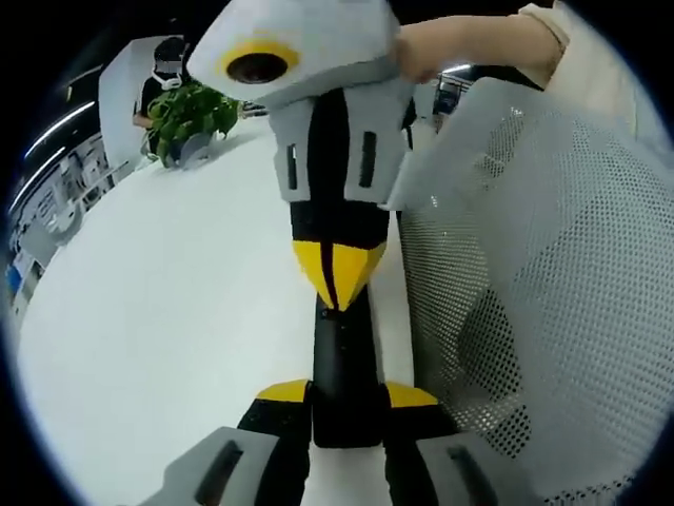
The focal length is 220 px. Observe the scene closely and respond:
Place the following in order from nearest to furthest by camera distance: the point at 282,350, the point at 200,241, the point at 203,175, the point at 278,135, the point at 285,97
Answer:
the point at 285,97 < the point at 278,135 < the point at 282,350 < the point at 200,241 < the point at 203,175

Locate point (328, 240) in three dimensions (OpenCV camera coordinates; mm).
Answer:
(-12, -17, 124)

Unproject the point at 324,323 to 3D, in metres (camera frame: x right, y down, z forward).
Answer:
(-0.016, 0.034, 0.145)

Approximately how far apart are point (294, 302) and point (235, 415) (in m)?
0.10

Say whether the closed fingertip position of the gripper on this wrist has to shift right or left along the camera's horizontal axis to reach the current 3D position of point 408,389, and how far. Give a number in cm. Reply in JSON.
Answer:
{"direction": "right", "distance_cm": 3.1}

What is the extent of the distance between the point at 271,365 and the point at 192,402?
0.220 feet

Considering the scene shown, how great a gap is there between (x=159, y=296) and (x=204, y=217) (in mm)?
134

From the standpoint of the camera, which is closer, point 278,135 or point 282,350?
point 278,135

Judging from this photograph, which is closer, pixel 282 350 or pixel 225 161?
pixel 282 350

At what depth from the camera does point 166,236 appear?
22.3 cm

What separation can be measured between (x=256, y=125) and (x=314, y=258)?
100.2 centimetres

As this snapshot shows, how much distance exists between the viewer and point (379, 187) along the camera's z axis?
9.4cm

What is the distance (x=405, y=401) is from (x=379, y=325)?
0.07 meters

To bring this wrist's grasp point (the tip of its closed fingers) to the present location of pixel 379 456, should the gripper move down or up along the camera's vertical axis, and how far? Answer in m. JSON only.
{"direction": "down", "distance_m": 0.052}

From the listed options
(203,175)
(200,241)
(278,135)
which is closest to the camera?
(278,135)

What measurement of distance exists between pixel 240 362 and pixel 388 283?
5.02 inches

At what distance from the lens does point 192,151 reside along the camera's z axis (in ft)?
1.29

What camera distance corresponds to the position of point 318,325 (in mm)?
147

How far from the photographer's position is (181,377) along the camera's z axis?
0.11 metres

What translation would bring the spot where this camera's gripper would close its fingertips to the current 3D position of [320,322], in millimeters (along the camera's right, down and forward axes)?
(-16, -16, 23)

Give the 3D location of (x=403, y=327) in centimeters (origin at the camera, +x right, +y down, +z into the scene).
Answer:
(3.9, 3.9, 15.1)

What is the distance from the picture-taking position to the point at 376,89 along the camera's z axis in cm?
7.1

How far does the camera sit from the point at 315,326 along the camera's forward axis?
0.490 feet

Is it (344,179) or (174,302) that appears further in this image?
(174,302)

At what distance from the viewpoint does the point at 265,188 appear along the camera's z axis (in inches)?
11.78

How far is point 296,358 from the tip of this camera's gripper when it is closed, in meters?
0.03

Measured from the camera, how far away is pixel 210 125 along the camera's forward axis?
0.42m
